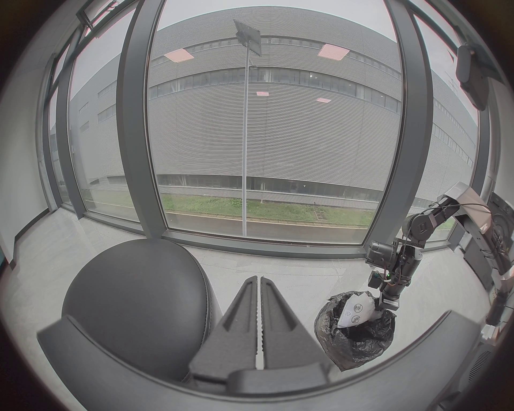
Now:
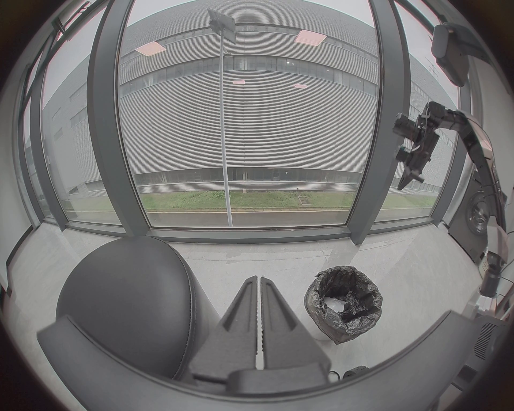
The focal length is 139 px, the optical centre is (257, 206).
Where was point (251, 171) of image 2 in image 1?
[269, 182]
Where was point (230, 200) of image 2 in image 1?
[246, 209]
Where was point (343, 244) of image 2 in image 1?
[358, 265]
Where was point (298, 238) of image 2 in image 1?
[311, 253]
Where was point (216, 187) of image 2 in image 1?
[233, 194]
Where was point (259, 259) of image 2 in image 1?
[270, 271]
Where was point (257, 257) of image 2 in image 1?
[268, 269]
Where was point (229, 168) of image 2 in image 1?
[248, 177]
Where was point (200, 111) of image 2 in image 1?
[224, 119]
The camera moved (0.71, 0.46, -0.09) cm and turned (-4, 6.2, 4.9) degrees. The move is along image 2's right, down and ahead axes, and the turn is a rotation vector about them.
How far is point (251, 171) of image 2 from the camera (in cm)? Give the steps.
Same point in image 1: (269, 182)
Lens distortion: small
With the camera's turn undone = (269, 182) rotated by (4, -6.2, -4.9) degrees = (251, 172)
Shift in y = 172 - 171 = 1 px, too small to triangulate
Estimated depth ~ 68.4 cm
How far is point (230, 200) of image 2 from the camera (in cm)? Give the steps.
Same point in image 1: (246, 209)
Lens distortion: small
With the camera's turn undone = (246, 209) rotated by (4, -6.2, -4.9) degrees = (231, 201)
Shift in x = 231 - 230 = 1 px, too small to triangulate
Estimated depth ~ 76.1 cm
